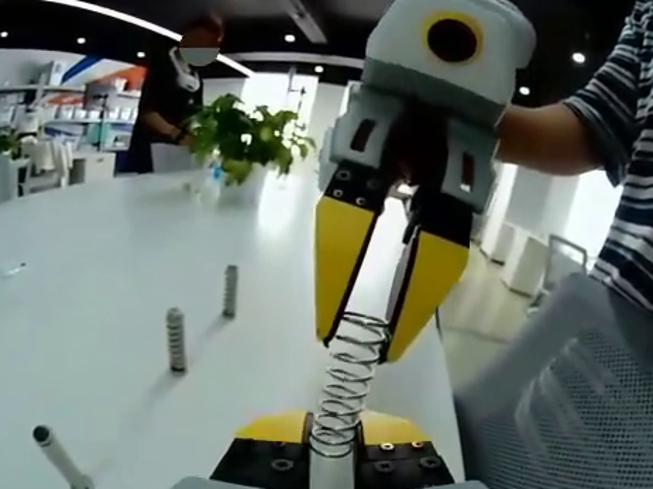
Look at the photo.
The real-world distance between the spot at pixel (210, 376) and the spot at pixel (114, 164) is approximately 3.309 meters.
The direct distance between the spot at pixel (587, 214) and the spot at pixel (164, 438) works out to 4.857 meters.
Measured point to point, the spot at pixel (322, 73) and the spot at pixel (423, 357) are 5.642 meters apart.
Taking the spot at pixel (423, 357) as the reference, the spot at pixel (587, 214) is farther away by 2.772 meters.
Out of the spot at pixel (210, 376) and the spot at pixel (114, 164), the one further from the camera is the spot at pixel (114, 164).
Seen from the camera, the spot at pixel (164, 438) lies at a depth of 0.144 meters.
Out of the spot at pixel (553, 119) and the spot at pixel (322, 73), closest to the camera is the spot at pixel (553, 119).
